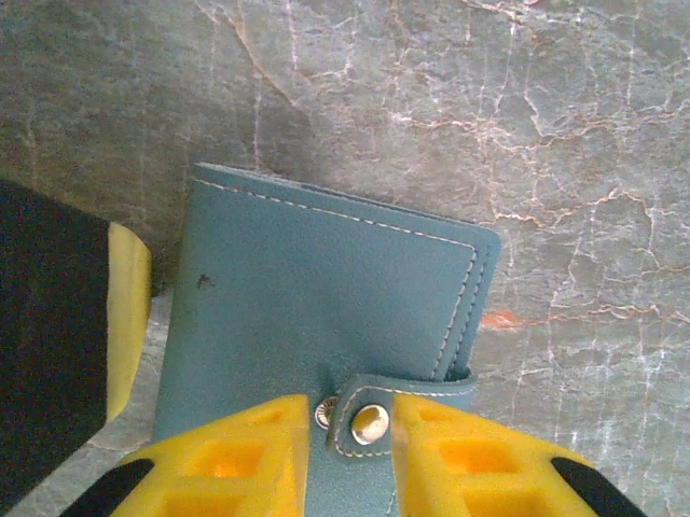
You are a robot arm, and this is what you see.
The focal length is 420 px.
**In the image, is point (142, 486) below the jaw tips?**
yes

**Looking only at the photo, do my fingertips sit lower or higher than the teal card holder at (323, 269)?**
lower

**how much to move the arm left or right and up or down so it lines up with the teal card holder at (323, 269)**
left by 0.6 cm, then up by 2.8 cm

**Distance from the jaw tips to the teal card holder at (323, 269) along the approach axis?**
approximately 1.5 cm

